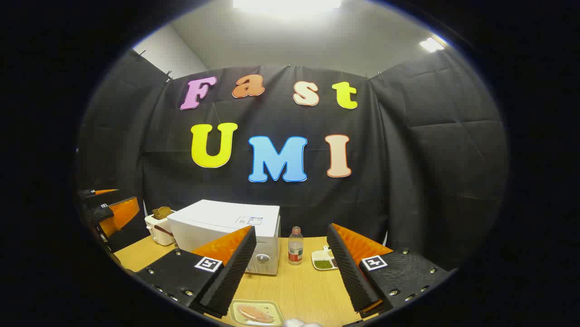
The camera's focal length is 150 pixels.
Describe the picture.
A fisheye view shows a gripper with orange and black fingers over a wooden table holding a white microwave, a bottle and a tray of food, with colourful letters spelling "Fast UMI" on a black curtain behind.
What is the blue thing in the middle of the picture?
It is a large blue letter M.
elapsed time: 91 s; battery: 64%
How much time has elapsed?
91 seconds
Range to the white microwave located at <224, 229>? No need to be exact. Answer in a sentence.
It's roughly 0.36 metres from the lens.
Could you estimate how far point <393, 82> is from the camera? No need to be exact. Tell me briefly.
Somewhere near 0.69 metres.
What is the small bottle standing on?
The bottle is standing on the wooden table.
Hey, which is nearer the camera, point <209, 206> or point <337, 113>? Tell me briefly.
Point <209, 206>, it seems.
